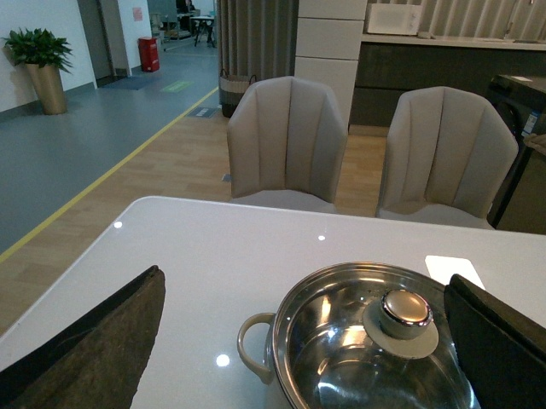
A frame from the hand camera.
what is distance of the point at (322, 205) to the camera approximately 140.0cm
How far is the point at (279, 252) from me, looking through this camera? approximately 68.8cm
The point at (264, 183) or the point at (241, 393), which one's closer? the point at (241, 393)
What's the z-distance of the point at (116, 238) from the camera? approximately 72.1cm
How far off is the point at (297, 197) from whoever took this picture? approximately 146.8cm
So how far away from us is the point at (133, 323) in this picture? approximately 8.0cm
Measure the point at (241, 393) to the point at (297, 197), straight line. approximately 108.8cm
